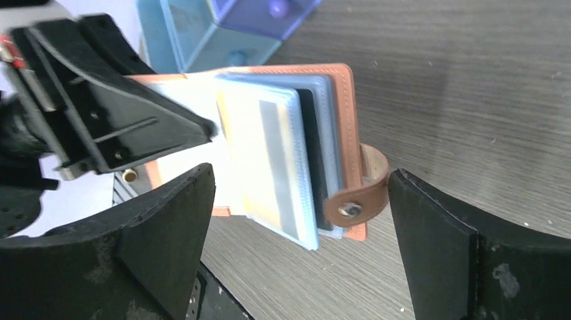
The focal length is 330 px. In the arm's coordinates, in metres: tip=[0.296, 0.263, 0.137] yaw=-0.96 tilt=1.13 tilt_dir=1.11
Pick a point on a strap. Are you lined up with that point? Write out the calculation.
Strap: at (357, 204)
Going straight down, the gripper lands at: (322, 172)
Offset right in the picture ~ 0.021 m
Offset up in the picture ~ -0.012 m
Picture right, in the arm's axes = (cos(yaw), sin(yaw)) = (cos(-0.96), sin(-0.96)) = (0.574, -0.819)
Picture up, in the arm's axes = (-sin(yaw), cos(yaw)) = (0.819, 0.574)
Move = offset right * picture right + offset up * picture up = 0.021 * (0.574, -0.819) + (-0.012) * (0.819, 0.574) = (0.002, -0.024) m
Goal = tip + move = (0.296, 0.263) + (0.002, -0.024) = (0.298, 0.239) m
Distance to move = sqrt(0.002**2 + (-0.024)**2) = 0.024 m
Lined up (within 0.02 m)? 0.024 >= 0.02, so no
